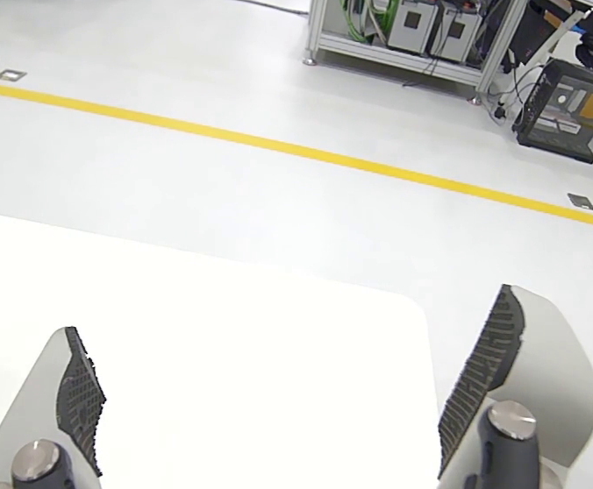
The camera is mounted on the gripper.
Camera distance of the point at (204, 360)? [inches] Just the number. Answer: 14.4
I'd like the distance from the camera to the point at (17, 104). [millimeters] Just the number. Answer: 1943
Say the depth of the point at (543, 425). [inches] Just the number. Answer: 3.2
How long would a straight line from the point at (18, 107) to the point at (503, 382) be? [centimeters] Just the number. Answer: 231.5
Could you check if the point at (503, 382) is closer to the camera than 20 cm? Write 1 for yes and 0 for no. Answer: 1
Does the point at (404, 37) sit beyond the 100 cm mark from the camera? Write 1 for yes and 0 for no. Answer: 1
